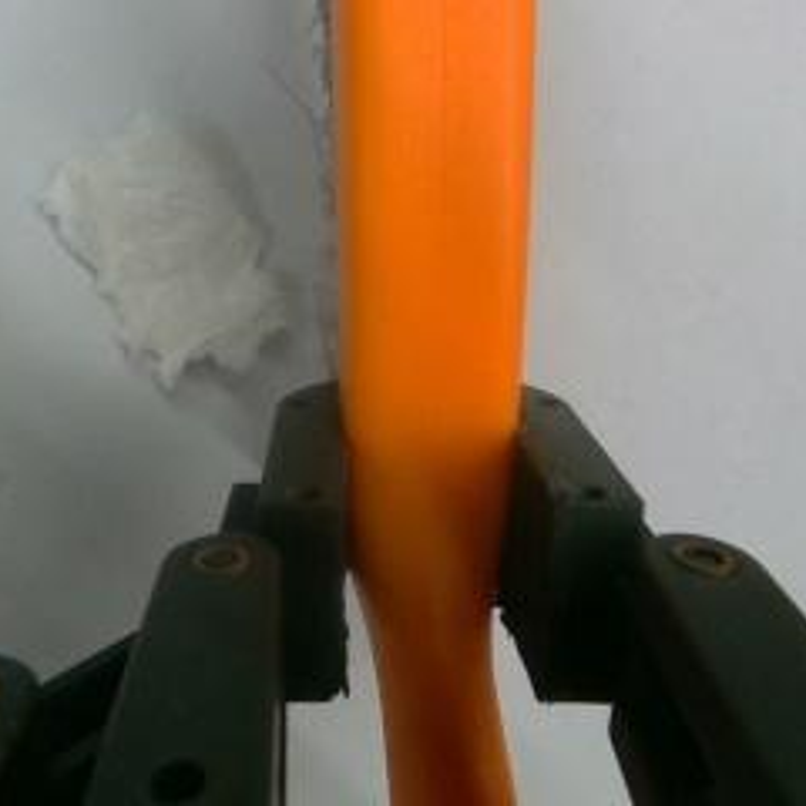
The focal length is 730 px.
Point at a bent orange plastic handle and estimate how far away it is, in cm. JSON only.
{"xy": [434, 58], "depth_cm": 7.8}
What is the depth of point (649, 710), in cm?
7.1
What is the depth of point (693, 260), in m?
0.187
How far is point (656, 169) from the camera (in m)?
0.183
